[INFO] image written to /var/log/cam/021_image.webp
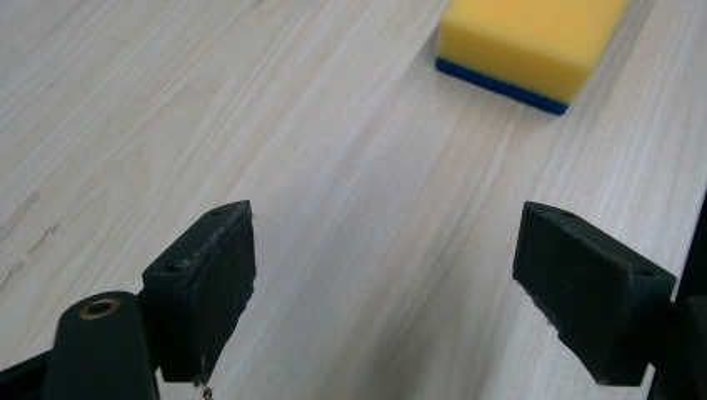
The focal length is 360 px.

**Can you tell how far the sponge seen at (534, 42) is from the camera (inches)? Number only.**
5.9

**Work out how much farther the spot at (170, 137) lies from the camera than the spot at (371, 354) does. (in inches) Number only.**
2.1

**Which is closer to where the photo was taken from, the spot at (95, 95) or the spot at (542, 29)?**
spot at (542, 29)

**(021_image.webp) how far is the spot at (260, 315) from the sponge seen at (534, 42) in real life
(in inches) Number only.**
6.5

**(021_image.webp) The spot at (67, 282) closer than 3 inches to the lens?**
no

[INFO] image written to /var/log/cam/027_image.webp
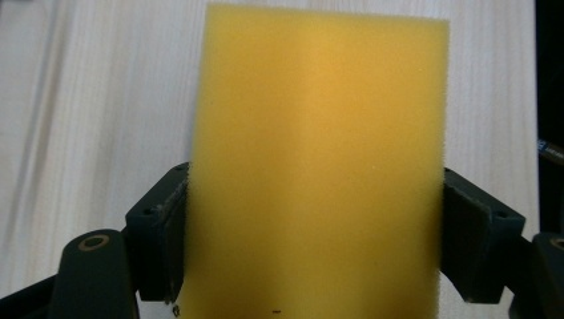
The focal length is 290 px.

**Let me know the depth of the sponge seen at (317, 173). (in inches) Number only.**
2.9

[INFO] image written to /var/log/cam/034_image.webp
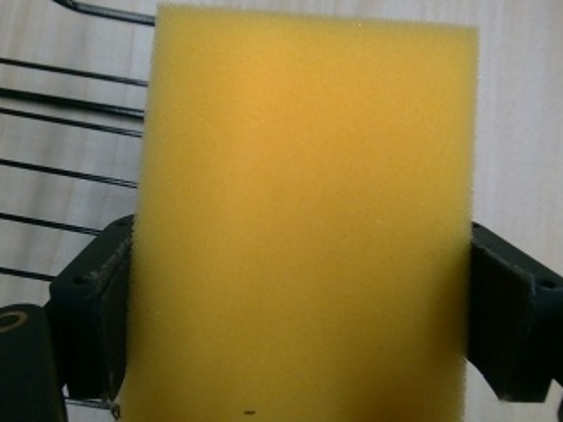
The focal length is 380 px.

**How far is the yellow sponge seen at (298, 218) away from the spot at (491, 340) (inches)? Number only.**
1.8

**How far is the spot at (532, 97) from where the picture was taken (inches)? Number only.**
7.3

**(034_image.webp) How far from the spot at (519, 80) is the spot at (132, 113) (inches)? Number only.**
7.0

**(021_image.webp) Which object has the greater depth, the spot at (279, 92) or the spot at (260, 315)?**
spot at (279, 92)

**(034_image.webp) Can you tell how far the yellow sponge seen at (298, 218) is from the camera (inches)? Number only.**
2.9

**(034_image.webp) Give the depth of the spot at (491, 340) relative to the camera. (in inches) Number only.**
3.0

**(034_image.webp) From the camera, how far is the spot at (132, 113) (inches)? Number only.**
6.3

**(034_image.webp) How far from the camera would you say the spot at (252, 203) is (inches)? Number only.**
2.9

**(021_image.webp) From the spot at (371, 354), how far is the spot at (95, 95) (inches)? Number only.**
8.7

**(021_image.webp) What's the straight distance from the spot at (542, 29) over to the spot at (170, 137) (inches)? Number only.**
7.5

